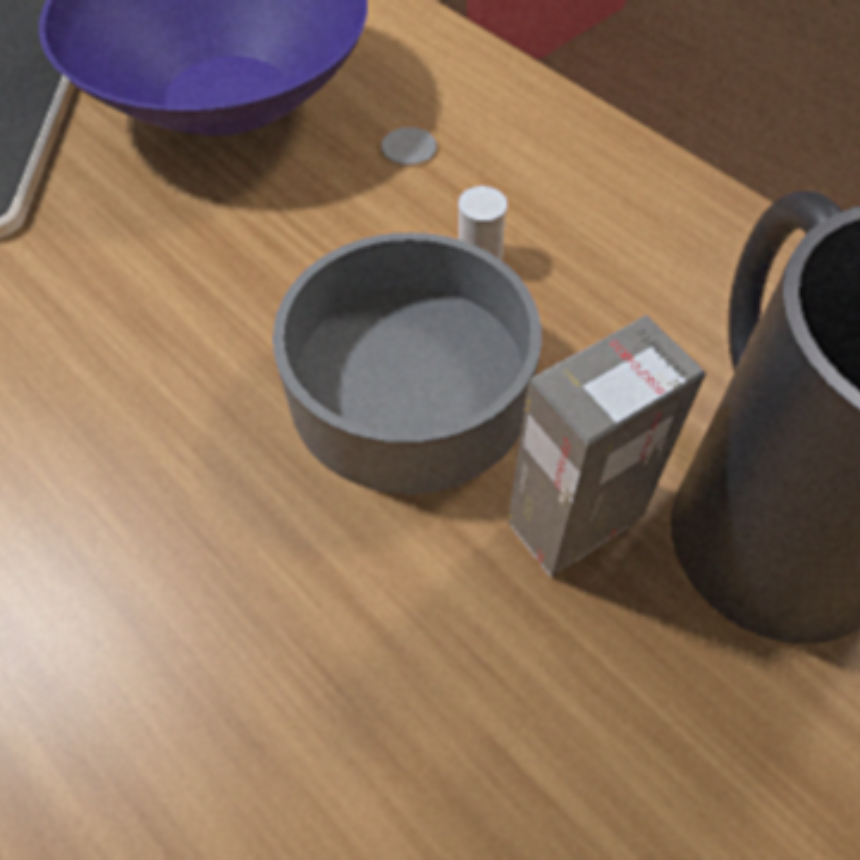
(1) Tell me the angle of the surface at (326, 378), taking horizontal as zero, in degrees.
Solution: approx. 0 deg
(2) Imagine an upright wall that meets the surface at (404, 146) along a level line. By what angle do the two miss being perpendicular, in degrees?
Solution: approx. 0 deg
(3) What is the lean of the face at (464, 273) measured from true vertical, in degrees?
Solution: approx. 0 deg
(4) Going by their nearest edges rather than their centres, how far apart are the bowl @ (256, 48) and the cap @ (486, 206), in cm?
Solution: approx. 7.1 cm
